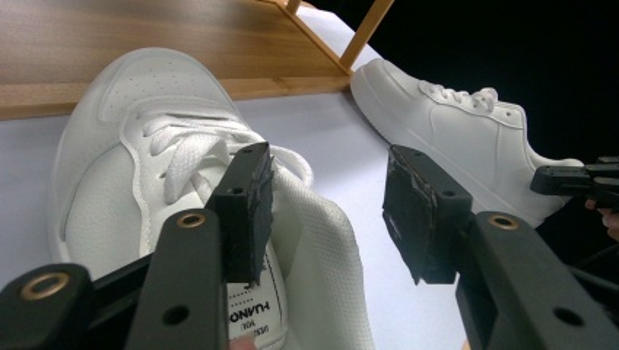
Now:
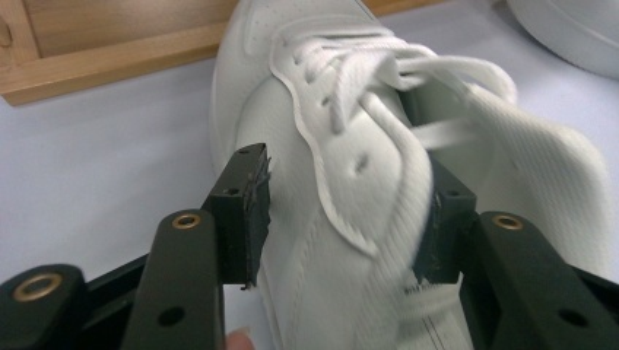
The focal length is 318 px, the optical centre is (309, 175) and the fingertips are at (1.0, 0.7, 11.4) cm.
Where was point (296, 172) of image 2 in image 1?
[125, 234]
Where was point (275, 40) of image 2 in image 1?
[130, 111]
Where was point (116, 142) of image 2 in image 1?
out of view
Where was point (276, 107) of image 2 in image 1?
[119, 172]
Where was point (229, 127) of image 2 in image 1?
[68, 187]
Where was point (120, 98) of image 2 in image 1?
out of view
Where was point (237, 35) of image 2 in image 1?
[94, 101]
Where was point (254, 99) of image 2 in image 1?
[99, 163]
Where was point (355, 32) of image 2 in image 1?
[204, 114]
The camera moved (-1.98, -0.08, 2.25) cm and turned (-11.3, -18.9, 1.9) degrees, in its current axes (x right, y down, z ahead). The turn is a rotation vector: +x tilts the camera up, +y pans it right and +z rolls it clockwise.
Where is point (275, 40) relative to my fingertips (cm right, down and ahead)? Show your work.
Match in image 1: (130, 111)
Lens distortion: small
Without the rotation = (130, 111) rotated by (11.3, 18.9, -1.9) degrees = (242, 58)
Parallax in x = 242 - 275 = -33 px
Pixels from centre = 242 - 309 = -67 px
Depth = (focal length * move right - pixels from centre * move ahead) / parallax = (318 * (-1.98) - (-67) * 2.25) / (-33) = (-629.64 - (-150.75)) / (-33) = -478.89 / (-33) = 14.5 cm
Right of the camera = (x - centre x) * depth / focal length = (275 - 309) * 14.5 / 318 = -1.6 cm
Down from the camera = (y - centre y) * depth / focal length = (40 - 175) * 14.5 / 318 = -6.2 cm
Offset = (right, down, depth) - fingertips = (-1.6, -6.2, 14.5) - (1.0, 0.7, 11.4) = (-2.6, -6.9, 3.1) cm
If I closed now, would that point be between the fingertips? no
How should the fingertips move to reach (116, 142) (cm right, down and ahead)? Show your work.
Match in image 1: out of view, so can't triangulate
Depth ≈ 16.8 cm
Right of the camera = (x - centre x) * depth / focal length = (116 - 309) * 16.8 / 318 = -10.2 cm
Down from the camera = (y - centre y) * depth / focal length = (142 - 175) * 16.8 / 318 = -1.7 cm
Offset = (right, down, depth) - fingertips = (-10.2, -1.7, 16.8) - (1.0, 0.7, 11.4) = (-11.2, -2.4, 5.4) cm
If I closed now, would that point be between the fingertips? no
